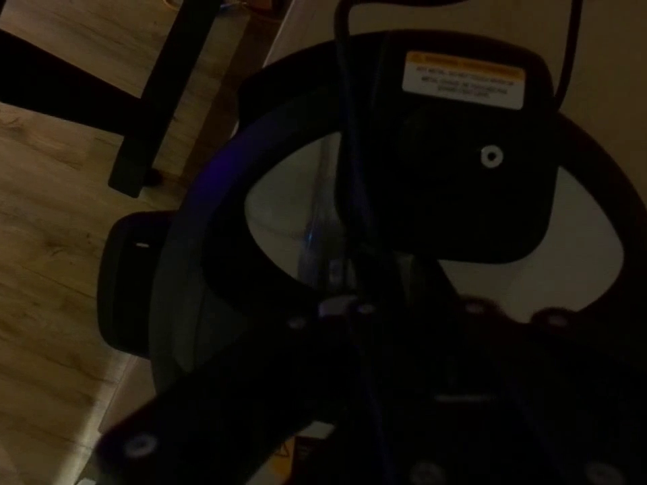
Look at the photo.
### Depth to the spot at (x=239, y=139), please. In metres, please.
0.23

### The spot at (x=313, y=212) and the spot at (x=53, y=312): which one is nearer to the camera?
spot at (x=313, y=212)

### Compute the depth of the spot at (x=42, y=446) in camera coordinates. In metres, please.
1.31

